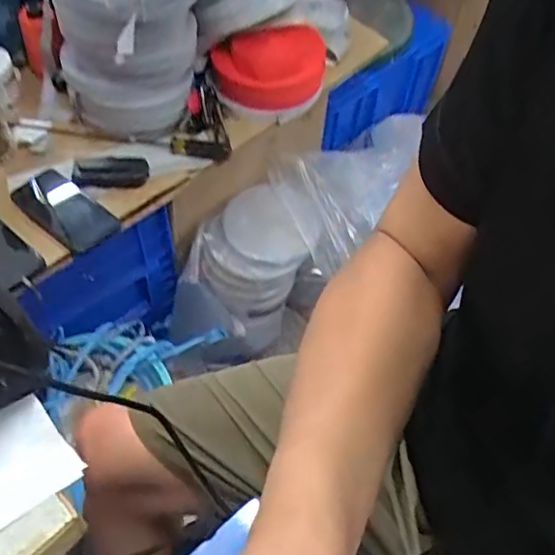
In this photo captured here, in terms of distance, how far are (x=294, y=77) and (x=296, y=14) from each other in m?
0.17

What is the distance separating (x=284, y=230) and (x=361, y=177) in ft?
0.75

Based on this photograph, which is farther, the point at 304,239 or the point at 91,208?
the point at 304,239

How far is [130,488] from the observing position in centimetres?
58.7

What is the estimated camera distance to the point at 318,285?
4.423 ft

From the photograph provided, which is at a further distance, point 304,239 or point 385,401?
point 304,239

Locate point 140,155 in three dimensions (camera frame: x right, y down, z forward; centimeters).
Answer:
(-21.3, -19.0, 91.4)

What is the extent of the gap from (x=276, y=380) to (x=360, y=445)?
345mm

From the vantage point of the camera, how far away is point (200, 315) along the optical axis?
3.661 feet

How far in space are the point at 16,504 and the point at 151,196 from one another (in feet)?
1.87

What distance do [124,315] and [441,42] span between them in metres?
1.15

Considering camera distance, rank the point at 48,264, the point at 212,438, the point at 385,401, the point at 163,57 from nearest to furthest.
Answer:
1. the point at 385,401
2. the point at 212,438
3. the point at 48,264
4. the point at 163,57

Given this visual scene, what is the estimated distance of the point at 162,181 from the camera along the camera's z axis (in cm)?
89.4

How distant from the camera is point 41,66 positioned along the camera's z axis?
1.23 meters

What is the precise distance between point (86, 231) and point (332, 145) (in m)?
0.73

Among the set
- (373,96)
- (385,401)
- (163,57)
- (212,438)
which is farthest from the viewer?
(373,96)

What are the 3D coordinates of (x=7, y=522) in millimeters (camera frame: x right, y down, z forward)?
(-170, 154, 370)

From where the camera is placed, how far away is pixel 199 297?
3.519 feet

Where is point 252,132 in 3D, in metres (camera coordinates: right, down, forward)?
(-0.042, -0.246, 1.003)

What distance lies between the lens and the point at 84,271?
0.92 meters

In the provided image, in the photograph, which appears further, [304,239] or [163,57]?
[304,239]

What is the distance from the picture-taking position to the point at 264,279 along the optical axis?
43.46 inches

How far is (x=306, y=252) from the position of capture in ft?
3.69
